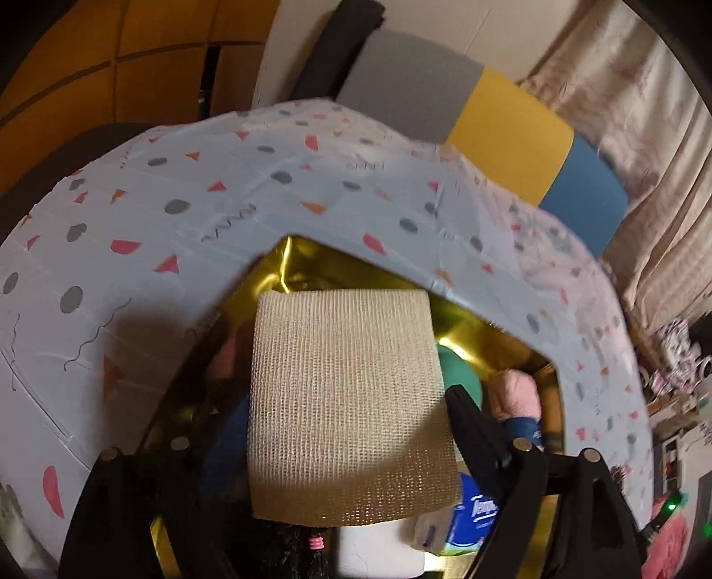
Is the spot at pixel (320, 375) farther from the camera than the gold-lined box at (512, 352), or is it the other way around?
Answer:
the gold-lined box at (512, 352)
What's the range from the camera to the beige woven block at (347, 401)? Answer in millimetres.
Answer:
101 millimetres
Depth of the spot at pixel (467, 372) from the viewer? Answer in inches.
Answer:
7.2 inches
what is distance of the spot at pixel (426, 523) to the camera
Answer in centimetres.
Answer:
11.6 centimetres
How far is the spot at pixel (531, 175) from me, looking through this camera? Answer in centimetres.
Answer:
66.1 centimetres
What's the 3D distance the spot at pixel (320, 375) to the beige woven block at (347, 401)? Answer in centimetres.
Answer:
1.5 centimetres
